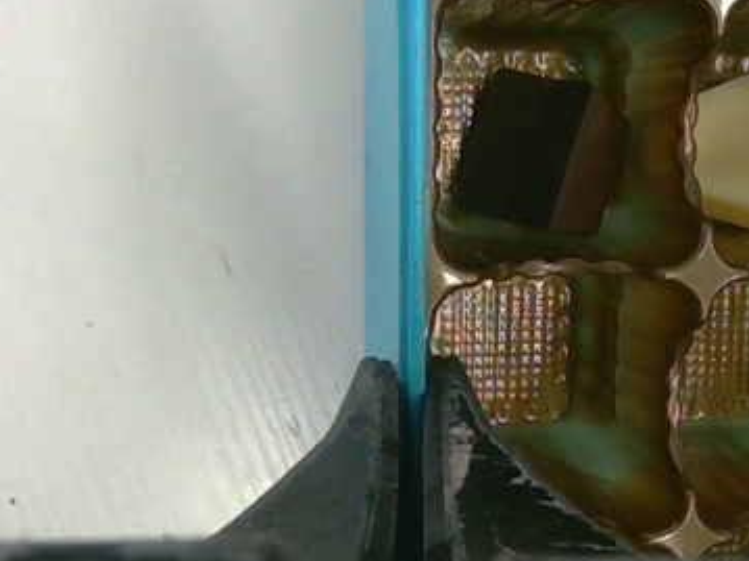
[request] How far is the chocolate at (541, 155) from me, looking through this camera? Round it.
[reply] The depth is 8 in.
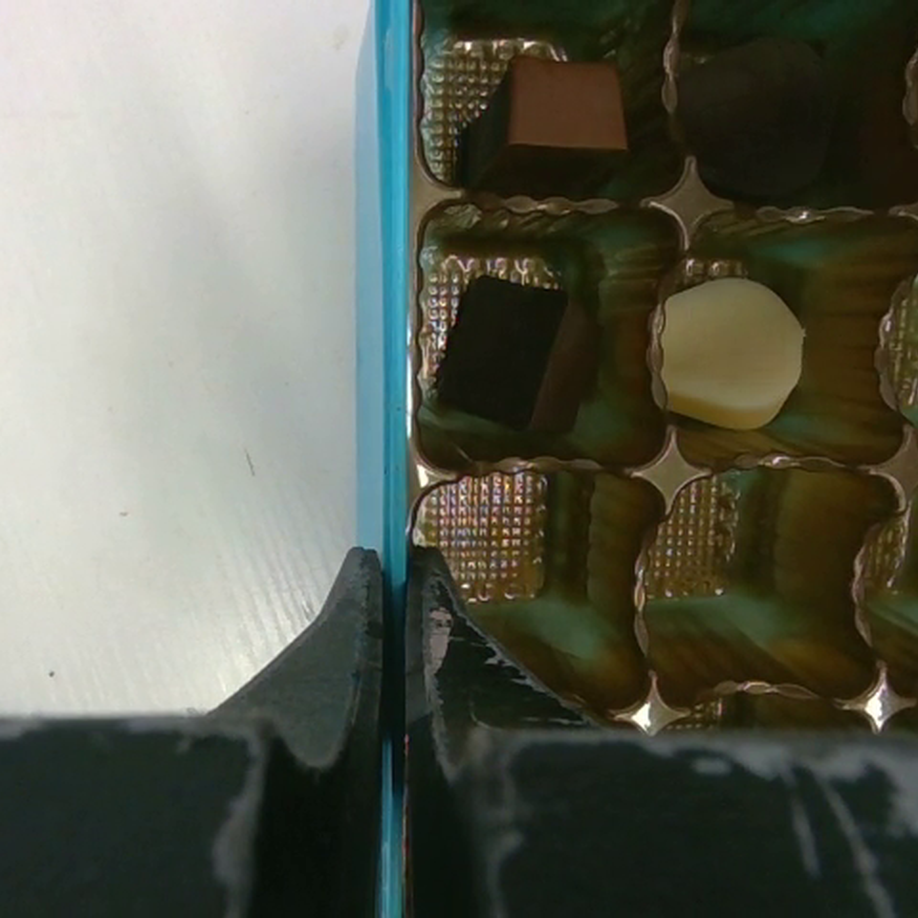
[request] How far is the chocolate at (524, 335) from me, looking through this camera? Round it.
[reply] The depth is 7 in.
